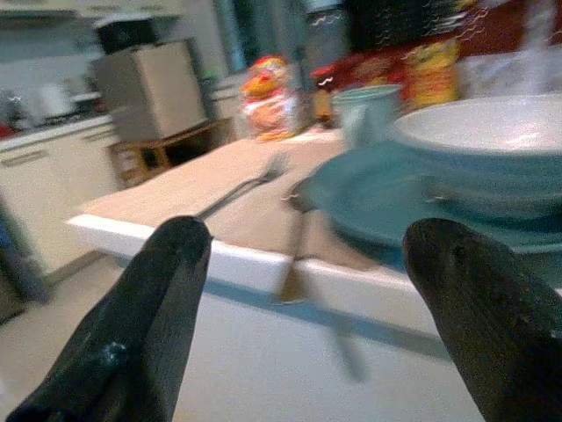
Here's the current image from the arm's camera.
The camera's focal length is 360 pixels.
depth order point 236,265 vs the fork located at 241,184 - farther: the fork located at 241,184
the teal plate located at 369,207 vs point 452,307 depth delta: 21.2 centimeters
the spoon located at 297,237 camera distance: 28.2 centimeters
the white bowl located at 493,141 distance to camera: 29.0 centimeters
point 283,315 or point 496,280 farther away: point 283,315
depth to point 303,112: 66.1 centimeters
viewer distance to point 384,350: 26.3 centimeters
